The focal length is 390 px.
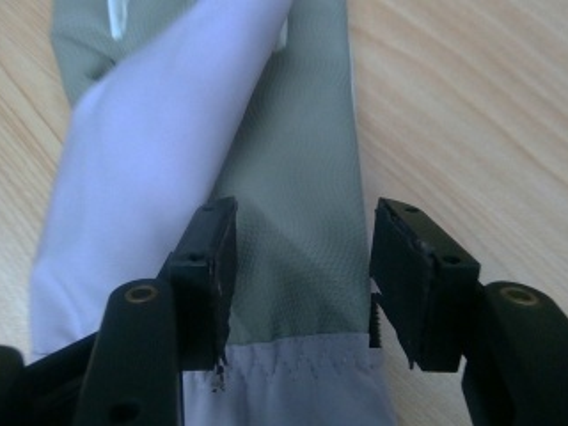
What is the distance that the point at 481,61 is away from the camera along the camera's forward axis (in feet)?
0.54

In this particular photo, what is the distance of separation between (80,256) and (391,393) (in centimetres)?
10.5

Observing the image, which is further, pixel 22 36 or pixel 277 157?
pixel 22 36

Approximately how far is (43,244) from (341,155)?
0.09m

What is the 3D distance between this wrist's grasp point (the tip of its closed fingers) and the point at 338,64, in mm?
67

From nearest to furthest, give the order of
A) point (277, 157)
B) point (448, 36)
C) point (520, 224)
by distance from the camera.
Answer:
1. point (277, 157)
2. point (520, 224)
3. point (448, 36)

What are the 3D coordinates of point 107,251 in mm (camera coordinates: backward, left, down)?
(-86, 41, 9)

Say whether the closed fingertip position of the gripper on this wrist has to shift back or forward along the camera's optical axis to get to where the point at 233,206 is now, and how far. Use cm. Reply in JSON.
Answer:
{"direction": "back", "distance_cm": 1.9}

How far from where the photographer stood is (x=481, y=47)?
0.17m

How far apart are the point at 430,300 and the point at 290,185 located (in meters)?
0.05

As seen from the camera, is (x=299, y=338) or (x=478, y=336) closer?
(x=478, y=336)

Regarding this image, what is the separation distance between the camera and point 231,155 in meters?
0.12

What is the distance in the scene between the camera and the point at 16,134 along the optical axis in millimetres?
145

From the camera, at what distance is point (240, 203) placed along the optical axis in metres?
0.11

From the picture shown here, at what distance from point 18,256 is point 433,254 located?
13.7 centimetres

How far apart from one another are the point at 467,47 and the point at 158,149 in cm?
14.4

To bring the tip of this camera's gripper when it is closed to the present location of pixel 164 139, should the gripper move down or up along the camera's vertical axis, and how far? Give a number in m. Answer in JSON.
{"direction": "up", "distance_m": 0.026}

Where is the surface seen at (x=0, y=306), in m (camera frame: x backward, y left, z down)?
(-0.128, 0.098, 0.032)

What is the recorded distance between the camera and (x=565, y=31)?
171mm

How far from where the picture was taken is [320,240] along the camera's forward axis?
0.347ft

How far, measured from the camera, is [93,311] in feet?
0.28

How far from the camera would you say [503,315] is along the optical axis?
63mm

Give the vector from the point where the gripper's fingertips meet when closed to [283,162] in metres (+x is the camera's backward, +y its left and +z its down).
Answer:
(-0.005, 0.004, -0.024)

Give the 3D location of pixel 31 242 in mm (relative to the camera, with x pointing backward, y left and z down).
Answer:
(-134, 91, 11)

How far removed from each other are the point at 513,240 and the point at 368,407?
0.09 meters

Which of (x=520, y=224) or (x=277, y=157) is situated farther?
(x=520, y=224)

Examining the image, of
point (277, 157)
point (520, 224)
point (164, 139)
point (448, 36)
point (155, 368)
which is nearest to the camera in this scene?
point (155, 368)
